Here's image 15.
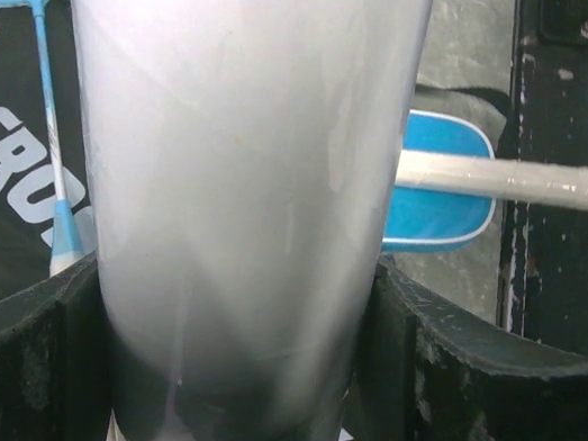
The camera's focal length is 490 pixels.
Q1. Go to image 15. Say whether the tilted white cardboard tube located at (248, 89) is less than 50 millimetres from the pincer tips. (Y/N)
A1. N.

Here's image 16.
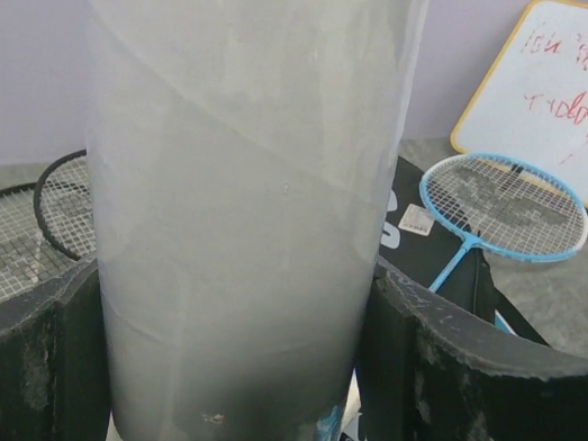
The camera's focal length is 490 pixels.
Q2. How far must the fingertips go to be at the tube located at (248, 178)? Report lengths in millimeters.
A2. The fingertips are 79 millimetres from the tube located at (248, 178).

